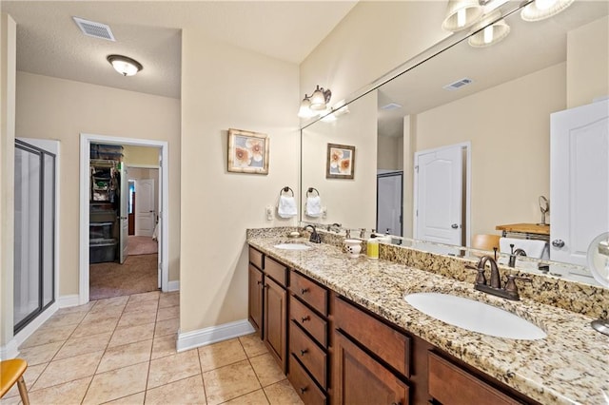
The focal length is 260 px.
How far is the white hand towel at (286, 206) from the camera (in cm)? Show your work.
Opposite edges: (287, 195), (287, 218)
Real size ~ 22.7 cm
Size in the image = 218 - 195 = 23 px
Depth = focal length * real size / size in the image = 260 * 22.7 / 23 = 256.6 cm
